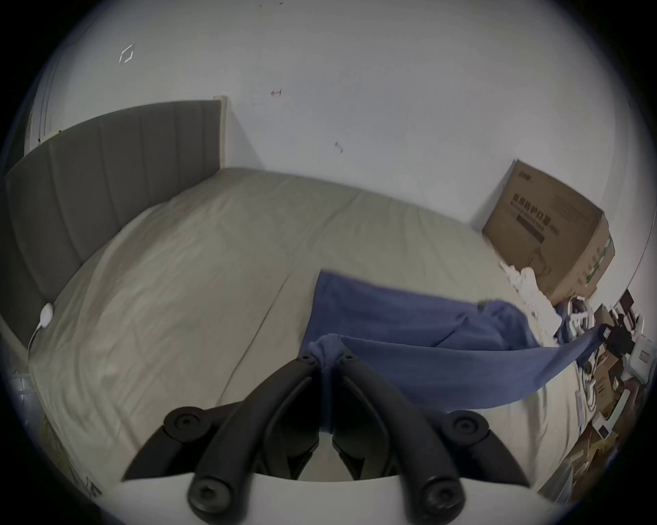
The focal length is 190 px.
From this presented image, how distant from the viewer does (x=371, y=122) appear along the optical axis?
2.269 feet

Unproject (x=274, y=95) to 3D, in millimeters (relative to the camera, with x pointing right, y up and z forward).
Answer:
(-242, 757, 636)

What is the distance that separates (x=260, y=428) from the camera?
1.70 inches

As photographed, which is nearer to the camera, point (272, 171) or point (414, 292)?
point (414, 292)

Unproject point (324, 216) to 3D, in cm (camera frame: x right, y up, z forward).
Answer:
(-1.2, 14.0, 56.5)

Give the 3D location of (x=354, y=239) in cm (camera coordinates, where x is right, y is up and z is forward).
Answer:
(6.6, 6.2, 49.5)

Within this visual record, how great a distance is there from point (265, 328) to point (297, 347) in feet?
0.181

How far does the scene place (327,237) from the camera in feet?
1.563

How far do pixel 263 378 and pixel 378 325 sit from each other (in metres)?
0.190

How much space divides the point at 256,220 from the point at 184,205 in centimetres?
27.2

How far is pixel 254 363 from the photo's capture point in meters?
0.220

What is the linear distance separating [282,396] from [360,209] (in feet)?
2.153

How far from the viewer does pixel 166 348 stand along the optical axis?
0.194m

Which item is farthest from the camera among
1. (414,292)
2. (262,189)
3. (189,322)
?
(262,189)

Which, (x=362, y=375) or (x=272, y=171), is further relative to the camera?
(x=272, y=171)

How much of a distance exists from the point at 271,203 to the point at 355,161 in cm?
48.4

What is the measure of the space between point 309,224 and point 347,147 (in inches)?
20.26

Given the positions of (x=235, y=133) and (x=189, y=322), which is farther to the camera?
(x=235, y=133)

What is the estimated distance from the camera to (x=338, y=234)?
0.499m

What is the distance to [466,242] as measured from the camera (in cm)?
67.9

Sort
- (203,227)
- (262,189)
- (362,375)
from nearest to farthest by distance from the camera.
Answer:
(362,375)
(203,227)
(262,189)

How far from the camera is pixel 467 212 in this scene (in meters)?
0.880

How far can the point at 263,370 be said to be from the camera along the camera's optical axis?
21.6 centimetres
